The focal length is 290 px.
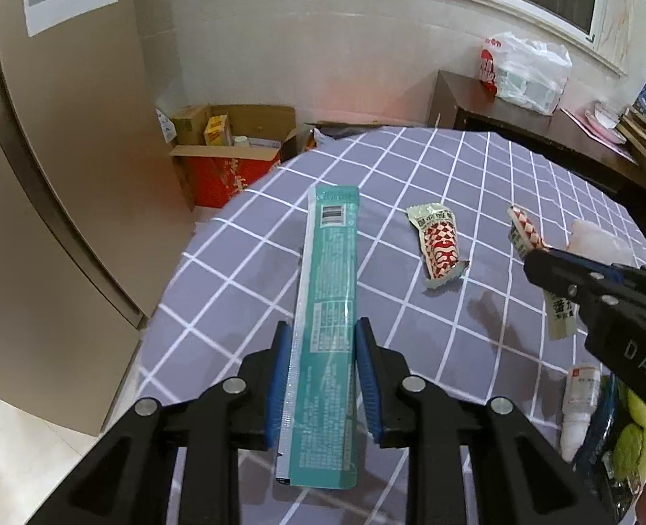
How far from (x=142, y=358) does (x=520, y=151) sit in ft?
1.458

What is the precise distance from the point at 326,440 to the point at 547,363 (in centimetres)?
14.8

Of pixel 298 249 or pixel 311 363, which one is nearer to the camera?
pixel 311 363

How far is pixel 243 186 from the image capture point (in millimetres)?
1111

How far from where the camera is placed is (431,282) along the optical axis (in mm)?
171

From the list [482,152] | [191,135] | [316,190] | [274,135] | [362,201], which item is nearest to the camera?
[316,190]

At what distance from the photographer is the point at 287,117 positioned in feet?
3.470

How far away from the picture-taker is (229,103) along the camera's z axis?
105.9 cm

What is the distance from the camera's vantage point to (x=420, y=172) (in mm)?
253

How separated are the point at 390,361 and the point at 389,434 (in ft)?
0.092

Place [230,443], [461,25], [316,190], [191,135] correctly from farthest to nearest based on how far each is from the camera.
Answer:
[191,135], [461,25], [316,190], [230,443]

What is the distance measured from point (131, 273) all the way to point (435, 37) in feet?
4.053

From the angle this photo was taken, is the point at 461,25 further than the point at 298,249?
Yes

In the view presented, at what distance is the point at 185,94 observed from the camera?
3.407ft

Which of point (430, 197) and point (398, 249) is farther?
point (430, 197)

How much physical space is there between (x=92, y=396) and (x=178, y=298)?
81.1 centimetres

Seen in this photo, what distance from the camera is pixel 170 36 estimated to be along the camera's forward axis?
81.3 cm

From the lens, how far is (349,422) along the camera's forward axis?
103 mm

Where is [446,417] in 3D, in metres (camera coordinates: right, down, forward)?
(0.031, 0.039, 0.062)

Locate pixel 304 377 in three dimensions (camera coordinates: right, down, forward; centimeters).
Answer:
(-0.7, 4.7, 11.5)

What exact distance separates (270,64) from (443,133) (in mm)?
903

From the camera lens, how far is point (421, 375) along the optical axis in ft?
0.465

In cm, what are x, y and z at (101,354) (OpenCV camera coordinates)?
(-64.0, 27.1, 64.5)
